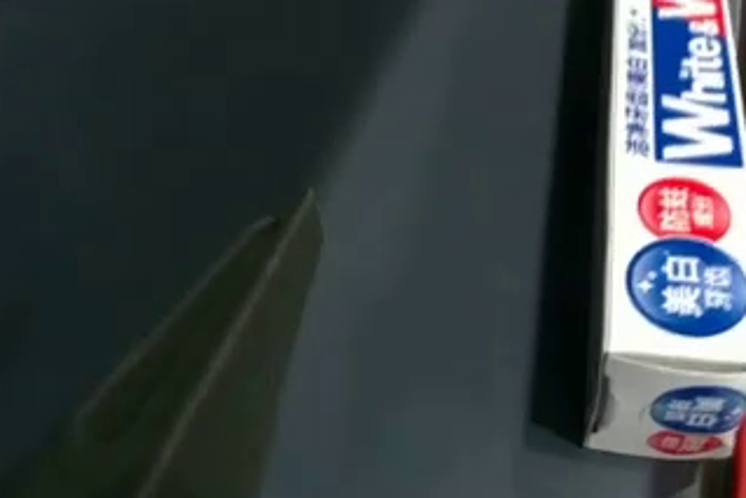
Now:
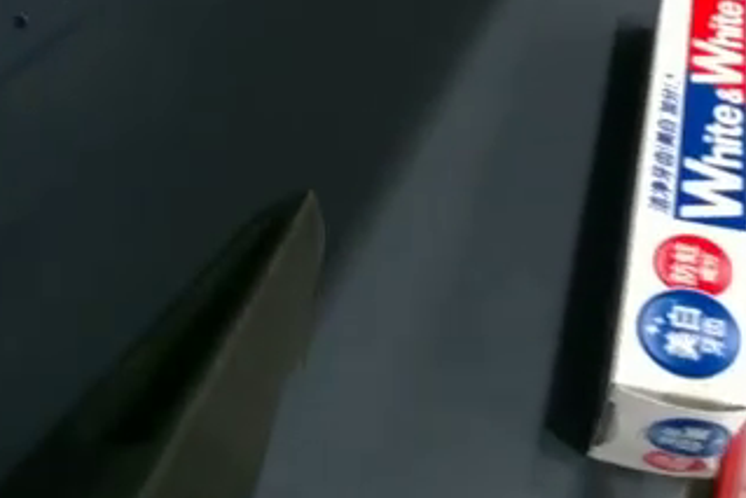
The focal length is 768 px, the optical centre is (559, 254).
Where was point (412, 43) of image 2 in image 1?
[347, 17]
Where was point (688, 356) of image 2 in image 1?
[691, 312]
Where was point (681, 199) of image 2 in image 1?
[662, 140]
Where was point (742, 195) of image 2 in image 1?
[730, 129]
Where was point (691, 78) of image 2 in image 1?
[658, 14]
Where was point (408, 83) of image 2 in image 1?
[345, 58]
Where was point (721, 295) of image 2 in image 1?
[720, 240]
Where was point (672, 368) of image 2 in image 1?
[674, 328]
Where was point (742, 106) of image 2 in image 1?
[719, 37]
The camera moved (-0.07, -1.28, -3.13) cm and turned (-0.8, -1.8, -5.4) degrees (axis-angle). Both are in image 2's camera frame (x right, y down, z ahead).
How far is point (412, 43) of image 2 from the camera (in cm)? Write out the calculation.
Same point in image 1: (347, 17)
Lens distortion: small
Without the rotation = (347, 17) rotated by (0.8, 1.8, 5.4) degrees = (395, -11)
Disparity in y = -11 − 43 = -54 px
Pixels from centre = -11 − 254 = -265 px
Depth = (focal length × move down − pixels from centre × move ahead) ÷ disparity = (768 × (-1.28) − (-265) × (-3.13)) ÷ (-54) = (-983.04 − 829.45) ÷ (-54) = -1812.49 ÷ (-54) = 33.6 cm
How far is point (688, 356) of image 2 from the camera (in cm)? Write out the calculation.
Same point in image 1: (691, 312)
Lens distortion: small
Without the rotation = (691, 312) rotated by (0.8, 1.8, 5.4) degrees = (710, 315)
Disparity in y = 315 − 356 = -41 px
Pixels from centre = 315 − 254 = 61 px
Depth = (focal length × move down − pixels from centre × move ahead) ÷ disparity = (768 × (-1.28) − 61 × (-3.13)) ÷ (-41) = (-983.04 − (-190.93)) ÷ (-41) = -792.11 ÷ (-41) = 19.3 cm
